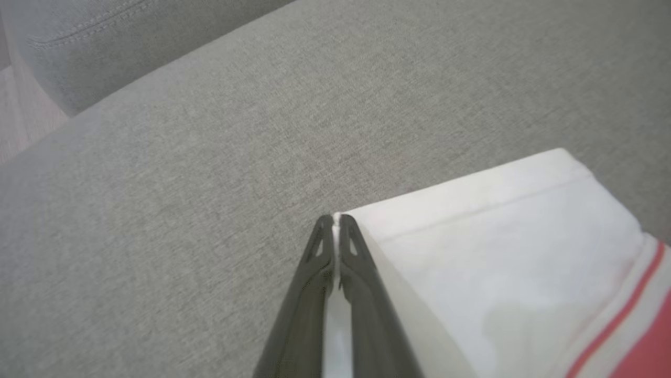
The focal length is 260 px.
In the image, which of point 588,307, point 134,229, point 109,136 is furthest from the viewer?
point 109,136

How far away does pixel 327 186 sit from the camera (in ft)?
0.389

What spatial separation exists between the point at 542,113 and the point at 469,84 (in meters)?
0.038

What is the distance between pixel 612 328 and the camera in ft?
0.295

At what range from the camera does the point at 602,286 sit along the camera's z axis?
95mm

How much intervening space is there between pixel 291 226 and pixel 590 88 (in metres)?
0.171

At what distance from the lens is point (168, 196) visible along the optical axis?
0.402ft

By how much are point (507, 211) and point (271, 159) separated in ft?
0.357

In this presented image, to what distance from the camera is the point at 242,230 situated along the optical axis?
0.114 metres

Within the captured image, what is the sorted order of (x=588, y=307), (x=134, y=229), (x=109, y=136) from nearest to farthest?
(x=588, y=307), (x=134, y=229), (x=109, y=136)

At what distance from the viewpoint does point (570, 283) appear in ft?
0.316

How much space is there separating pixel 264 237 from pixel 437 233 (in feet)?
0.243

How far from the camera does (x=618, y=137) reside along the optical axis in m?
0.120

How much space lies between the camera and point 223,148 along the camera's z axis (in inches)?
5.10

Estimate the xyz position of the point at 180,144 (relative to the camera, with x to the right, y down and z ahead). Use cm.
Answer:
(-8.2, -2.9, 13.3)

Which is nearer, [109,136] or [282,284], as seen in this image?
[282,284]

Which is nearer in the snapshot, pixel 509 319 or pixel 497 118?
pixel 509 319

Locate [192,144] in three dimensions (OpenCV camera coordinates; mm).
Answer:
(-74, -29, 132)

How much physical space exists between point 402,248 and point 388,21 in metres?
0.138

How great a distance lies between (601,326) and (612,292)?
1.5 centimetres

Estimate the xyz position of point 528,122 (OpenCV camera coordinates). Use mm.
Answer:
(96, -38, 124)

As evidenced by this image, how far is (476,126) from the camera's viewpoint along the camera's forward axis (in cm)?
12.4
